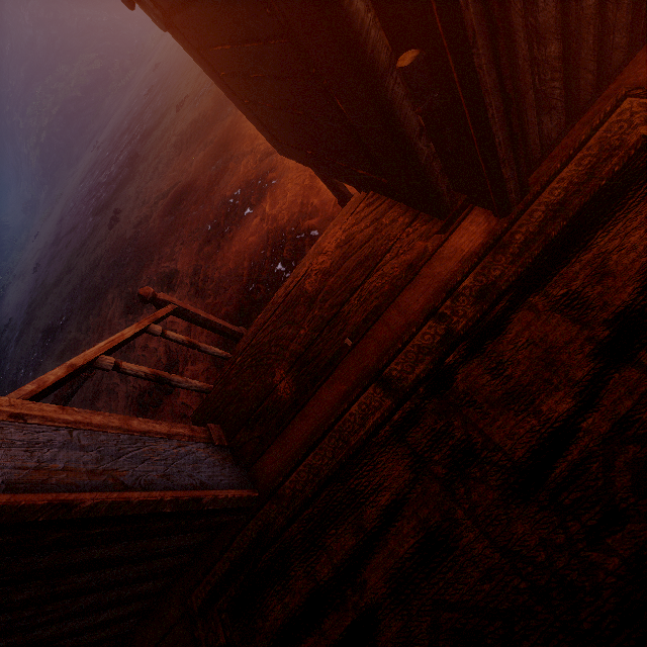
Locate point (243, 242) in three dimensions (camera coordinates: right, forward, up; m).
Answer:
(-1.05, 4.21, 1.06)

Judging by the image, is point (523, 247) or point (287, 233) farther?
point (287, 233)

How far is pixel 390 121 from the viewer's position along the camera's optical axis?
96 cm

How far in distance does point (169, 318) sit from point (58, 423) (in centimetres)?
375

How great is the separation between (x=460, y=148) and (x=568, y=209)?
0.42 m

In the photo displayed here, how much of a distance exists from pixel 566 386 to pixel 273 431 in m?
2.24

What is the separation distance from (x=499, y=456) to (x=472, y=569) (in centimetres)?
31

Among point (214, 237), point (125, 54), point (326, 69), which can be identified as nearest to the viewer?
point (326, 69)

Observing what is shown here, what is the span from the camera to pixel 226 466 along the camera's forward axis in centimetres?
145

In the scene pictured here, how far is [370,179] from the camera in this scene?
4.93ft

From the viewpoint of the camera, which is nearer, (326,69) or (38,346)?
(326,69)

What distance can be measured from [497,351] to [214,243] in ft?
14.4

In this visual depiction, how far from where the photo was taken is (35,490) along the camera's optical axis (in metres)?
0.87

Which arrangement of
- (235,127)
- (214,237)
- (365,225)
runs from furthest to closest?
(235,127)
(214,237)
(365,225)

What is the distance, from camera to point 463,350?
3.64 feet

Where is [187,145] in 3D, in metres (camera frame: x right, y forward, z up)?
(-3.00, 7.14, 3.94)

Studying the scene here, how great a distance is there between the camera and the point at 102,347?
1.56 meters

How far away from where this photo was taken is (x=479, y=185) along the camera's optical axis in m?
1.17

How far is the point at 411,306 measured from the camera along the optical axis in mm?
1313

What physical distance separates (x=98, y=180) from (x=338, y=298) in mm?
14703

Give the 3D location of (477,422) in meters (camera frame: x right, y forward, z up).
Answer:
(0.48, 1.00, -0.31)

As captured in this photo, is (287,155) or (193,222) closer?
(287,155)

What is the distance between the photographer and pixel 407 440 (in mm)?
1108
